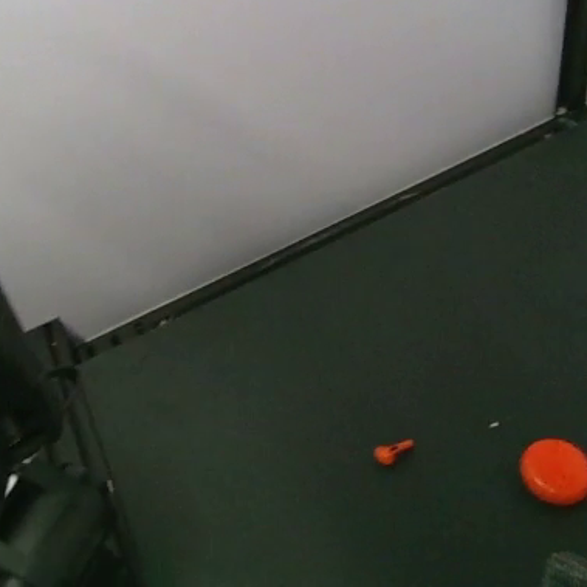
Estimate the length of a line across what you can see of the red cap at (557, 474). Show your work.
True span ≈ 4.6 cm
Edges: (557, 440), (557, 504)
Span in the image = 504 - 440 = 64 px
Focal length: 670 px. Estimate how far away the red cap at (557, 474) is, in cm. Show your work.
Depth = focal length * true span / span in the image = 670 * 4.6 / 64 = 48.2 cm
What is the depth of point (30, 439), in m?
0.185
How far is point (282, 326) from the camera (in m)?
0.692
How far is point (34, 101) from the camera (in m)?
0.626
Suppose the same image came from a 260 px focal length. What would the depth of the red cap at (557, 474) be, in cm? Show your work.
Depth = focal length * true span / span in the image = 260 * 4.6 / 64 = 18.7 cm
